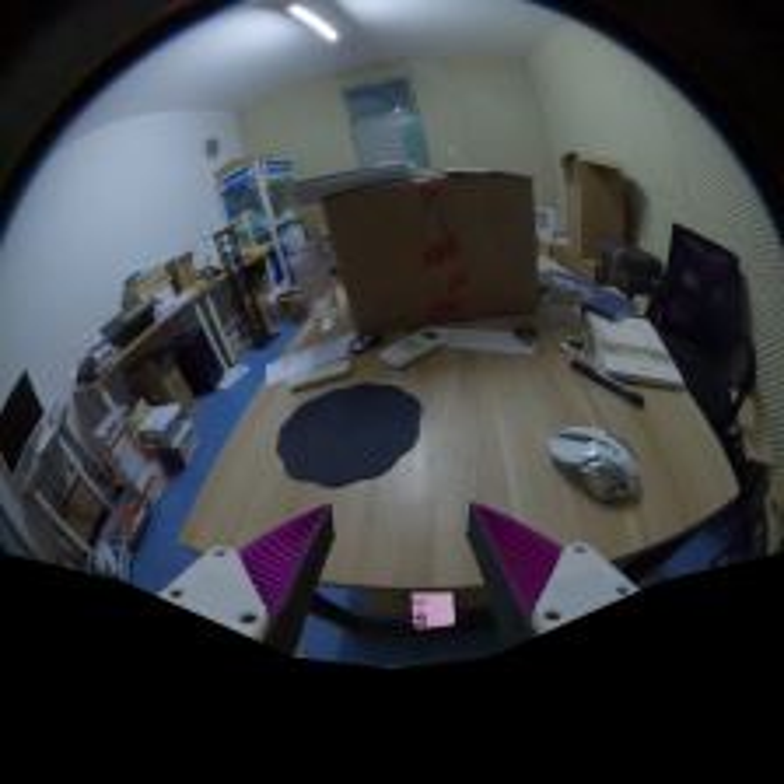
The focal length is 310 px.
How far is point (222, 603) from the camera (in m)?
0.063
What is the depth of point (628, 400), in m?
0.362
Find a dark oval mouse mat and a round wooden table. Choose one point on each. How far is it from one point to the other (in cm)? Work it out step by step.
Dark oval mouse mat: at (348, 435), depth ~ 42.6 cm
Round wooden table: at (456, 439), depth ~ 38.5 cm
Difference across the image ~ 14.5 cm
Depth difference = 42.6 - 38.5 = 4.1 cm
Total distance = sqrt(difference across the image**2 + depth difference**2) = sqrt(14.5**2 + 4.1**2) = 15.1 cm
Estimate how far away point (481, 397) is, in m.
0.440
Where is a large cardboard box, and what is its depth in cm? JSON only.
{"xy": [435, 250], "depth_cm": 54.0}
